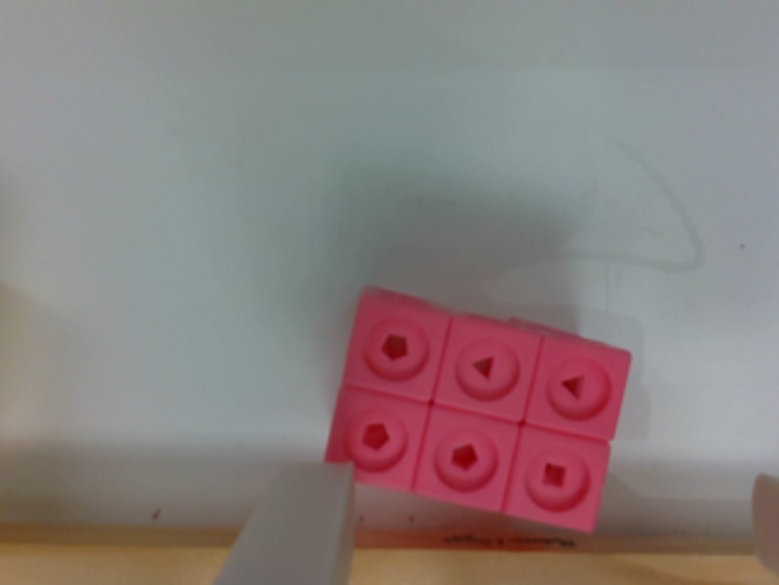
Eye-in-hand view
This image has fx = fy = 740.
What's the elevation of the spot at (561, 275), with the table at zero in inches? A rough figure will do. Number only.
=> 0
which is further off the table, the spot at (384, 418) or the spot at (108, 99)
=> spot at (384, 418)
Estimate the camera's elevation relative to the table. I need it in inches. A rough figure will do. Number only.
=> 8
